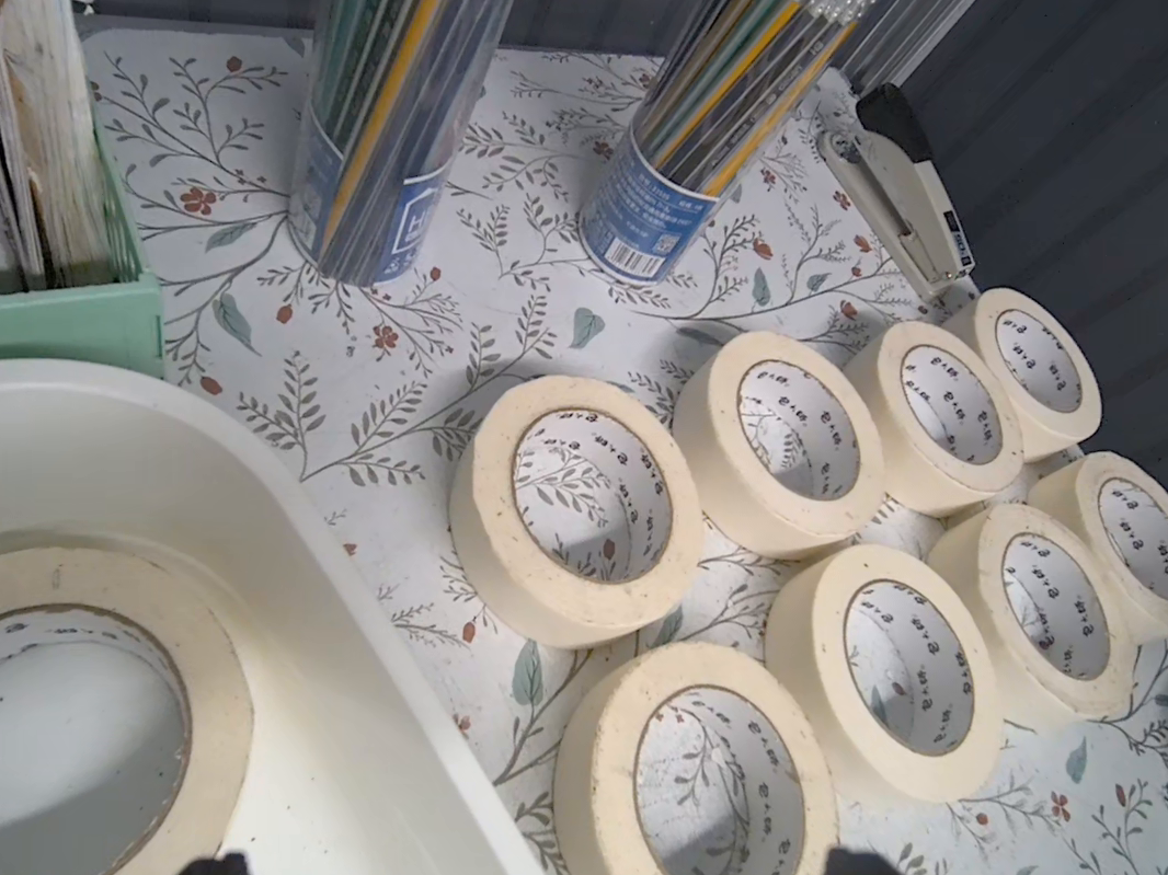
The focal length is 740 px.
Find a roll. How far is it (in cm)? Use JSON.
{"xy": [693, 764], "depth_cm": 33.1}
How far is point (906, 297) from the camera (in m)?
0.55
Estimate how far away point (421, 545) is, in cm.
32.4
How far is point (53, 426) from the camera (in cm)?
21.7
